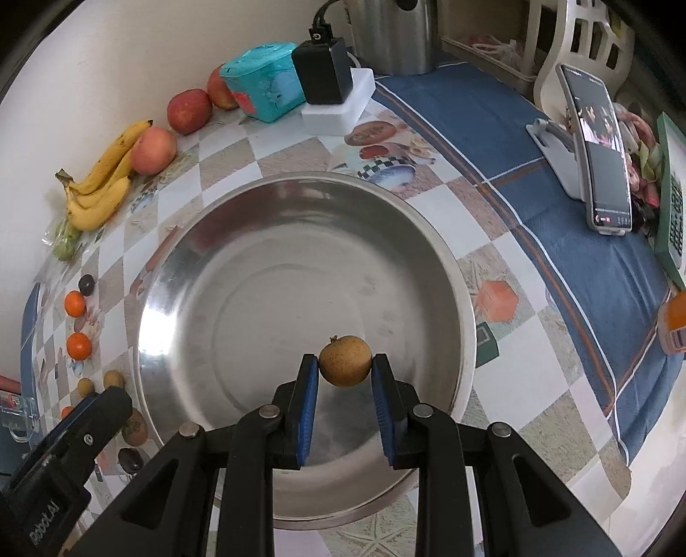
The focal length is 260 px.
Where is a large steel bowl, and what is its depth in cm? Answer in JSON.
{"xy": [180, 257], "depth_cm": 18.3}
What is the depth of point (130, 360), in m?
0.192
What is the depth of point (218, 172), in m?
0.242
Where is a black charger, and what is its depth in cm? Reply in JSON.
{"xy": [324, 71], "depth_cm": 16.7}
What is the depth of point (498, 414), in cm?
13.2
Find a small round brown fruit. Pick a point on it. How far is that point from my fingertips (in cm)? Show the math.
Where the fingertips would meet: at (344, 367), depth ~ 12.9 cm
Small round brown fruit: at (345, 361), depth ~ 11.4 cm
Ahead = object depth - fingertip depth = 11.4 - 12.9 = -1.5 cm
Right of the fingertips ~ 0.1 cm
Down from the fingertips ~ -0.7 cm
Total distance = sqrt(ahead**2 + right**2 + down**2) = sqrt((-1.5)**2 + 0.1**2 + (-0.7)**2) = 1.7 cm
